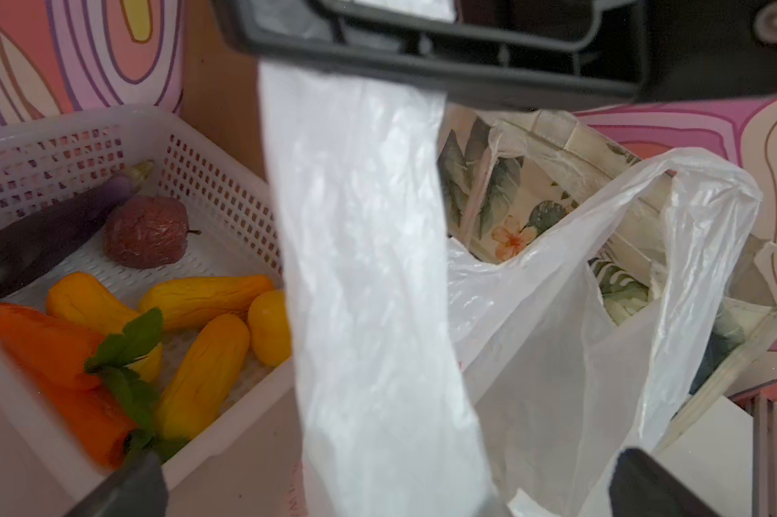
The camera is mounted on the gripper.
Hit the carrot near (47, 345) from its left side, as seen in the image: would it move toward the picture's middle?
Yes
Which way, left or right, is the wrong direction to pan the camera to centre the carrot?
Right
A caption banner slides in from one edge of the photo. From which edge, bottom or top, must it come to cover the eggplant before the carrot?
Top
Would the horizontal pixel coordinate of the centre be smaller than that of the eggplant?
No
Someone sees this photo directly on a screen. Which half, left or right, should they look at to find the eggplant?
Left
